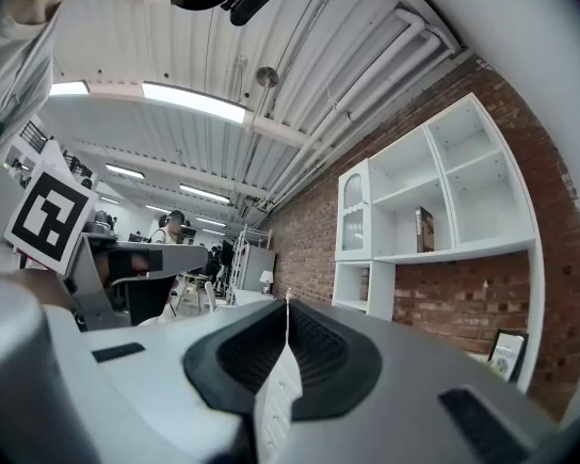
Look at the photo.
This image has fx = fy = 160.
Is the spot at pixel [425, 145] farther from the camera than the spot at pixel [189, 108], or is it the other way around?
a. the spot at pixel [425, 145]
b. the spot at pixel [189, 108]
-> b.
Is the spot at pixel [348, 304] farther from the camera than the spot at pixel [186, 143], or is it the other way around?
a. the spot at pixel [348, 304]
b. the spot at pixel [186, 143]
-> b.
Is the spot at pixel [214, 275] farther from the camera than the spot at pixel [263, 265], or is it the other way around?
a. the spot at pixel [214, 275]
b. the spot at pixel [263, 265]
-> a.
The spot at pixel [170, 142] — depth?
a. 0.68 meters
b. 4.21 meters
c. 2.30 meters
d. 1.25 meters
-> c.
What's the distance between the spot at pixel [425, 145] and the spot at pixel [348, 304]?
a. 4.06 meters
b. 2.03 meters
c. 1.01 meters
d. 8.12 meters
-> c.
